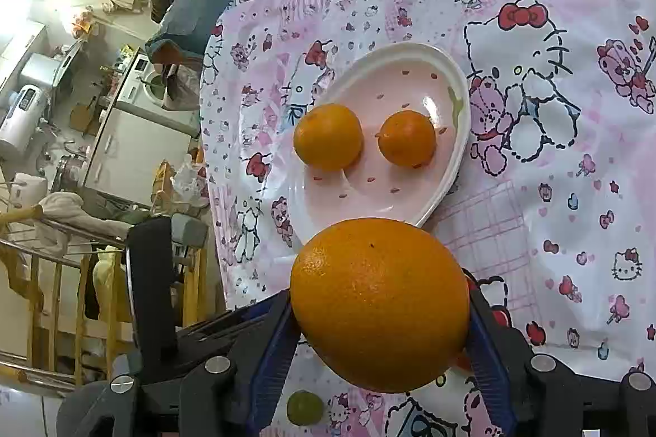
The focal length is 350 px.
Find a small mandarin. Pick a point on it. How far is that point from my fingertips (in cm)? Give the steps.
Where the fingertips would meet: pixel (383, 305), depth ≈ 12.9 cm
Small mandarin: pixel (407, 139), depth ≈ 24.2 cm
Ahead = object depth - fingertip depth = 24.2 - 12.9 = 11.3 cm
Right of the fingertips ≈ 1.8 cm
Down from the fingertips ≈ -8.7 cm
Total distance = sqrt(ahead^2 + right^2 + down^2) = sqrt(11.3^2 + 1.8^2 + (-8.7)^2) = 14.4 cm
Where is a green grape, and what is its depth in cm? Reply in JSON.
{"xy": [304, 408], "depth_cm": 23.9}
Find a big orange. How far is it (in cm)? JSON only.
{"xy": [380, 302], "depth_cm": 9.1}
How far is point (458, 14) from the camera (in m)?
0.26
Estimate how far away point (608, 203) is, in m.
0.16
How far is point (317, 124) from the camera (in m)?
0.29
